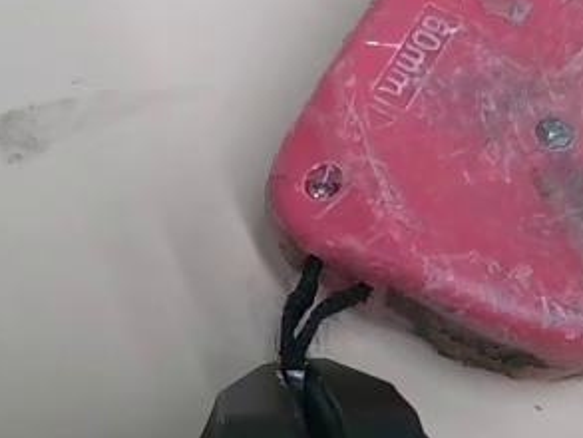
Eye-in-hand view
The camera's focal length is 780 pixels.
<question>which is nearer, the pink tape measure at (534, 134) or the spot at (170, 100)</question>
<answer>the pink tape measure at (534, 134)</answer>
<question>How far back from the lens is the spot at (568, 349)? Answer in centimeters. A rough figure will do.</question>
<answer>around 10 centimeters</answer>
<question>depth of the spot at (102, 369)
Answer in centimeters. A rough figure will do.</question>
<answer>around 11 centimeters</answer>
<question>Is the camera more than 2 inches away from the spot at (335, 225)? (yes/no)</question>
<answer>yes</answer>
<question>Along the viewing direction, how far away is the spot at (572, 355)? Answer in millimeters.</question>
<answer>around 97 millimeters</answer>
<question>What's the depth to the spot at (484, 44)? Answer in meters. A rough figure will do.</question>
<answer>around 0.11 meters</answer>
